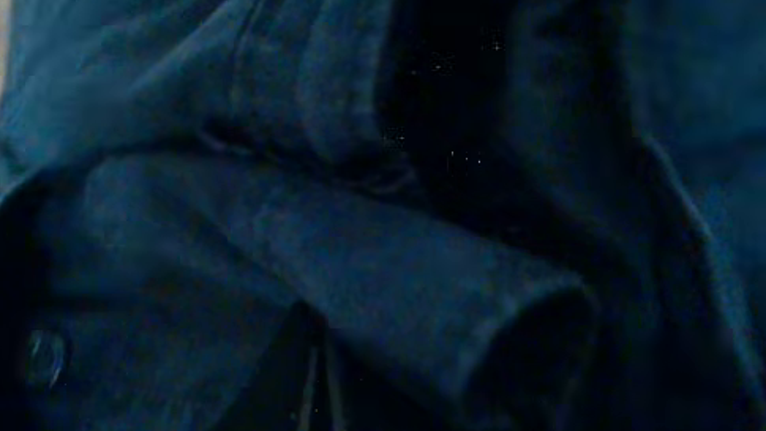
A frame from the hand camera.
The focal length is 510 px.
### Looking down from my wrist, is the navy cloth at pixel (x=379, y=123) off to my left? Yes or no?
No

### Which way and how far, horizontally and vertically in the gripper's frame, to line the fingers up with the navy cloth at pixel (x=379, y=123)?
Move 1.1 centimeters to the right and 4.5 centimeters up.

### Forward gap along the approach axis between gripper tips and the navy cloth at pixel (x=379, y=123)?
2.4 centimeters ahead.

